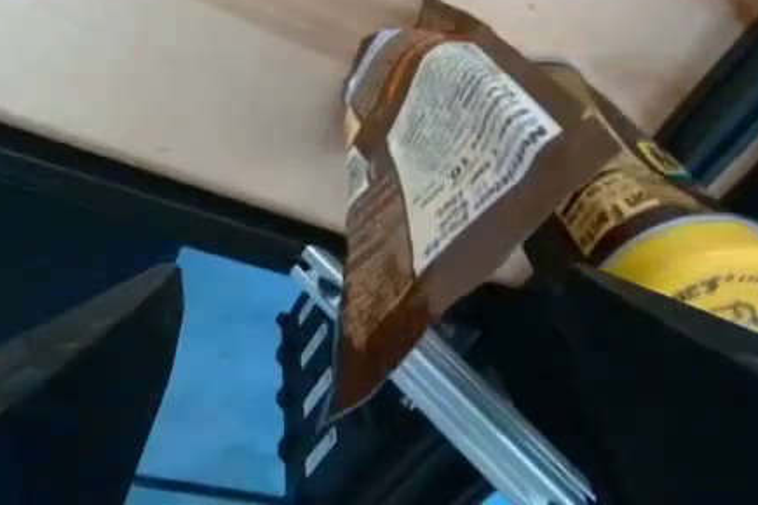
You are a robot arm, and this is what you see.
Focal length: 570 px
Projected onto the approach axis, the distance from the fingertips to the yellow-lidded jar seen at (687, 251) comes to 1.2 cm.
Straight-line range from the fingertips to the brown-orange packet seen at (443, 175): 2.6 cm.
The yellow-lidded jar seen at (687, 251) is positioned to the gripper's right.
